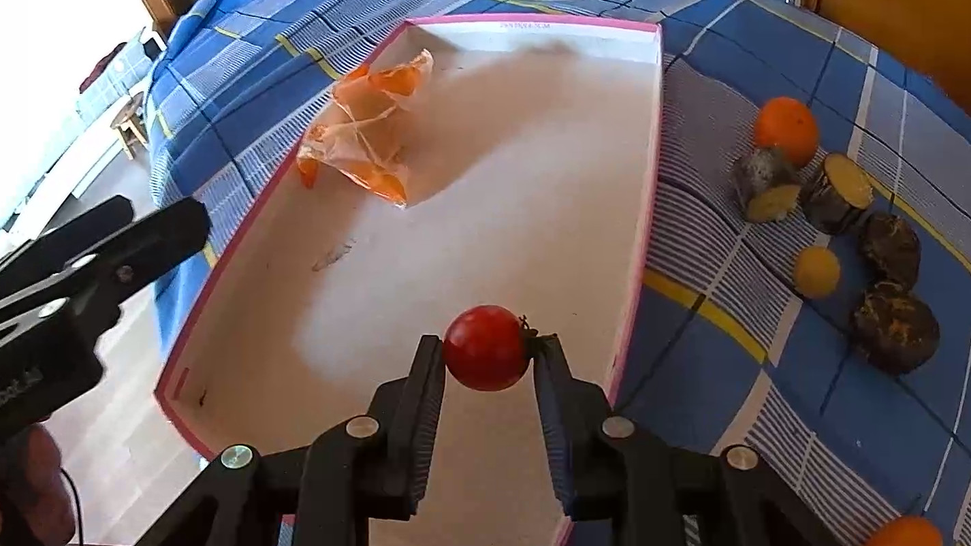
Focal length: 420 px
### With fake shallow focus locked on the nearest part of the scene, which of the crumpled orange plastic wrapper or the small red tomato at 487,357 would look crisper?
the small red tomato

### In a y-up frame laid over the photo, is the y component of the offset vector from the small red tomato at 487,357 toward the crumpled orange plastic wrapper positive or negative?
positive

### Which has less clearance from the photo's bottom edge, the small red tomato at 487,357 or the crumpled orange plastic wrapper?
the small red tomato

